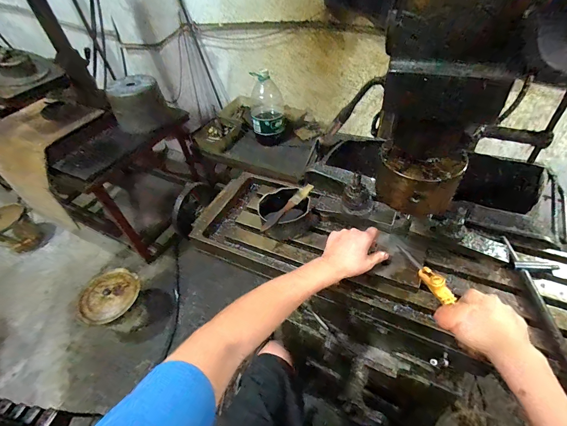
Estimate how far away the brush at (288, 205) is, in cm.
60.0
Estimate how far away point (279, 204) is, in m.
0.59
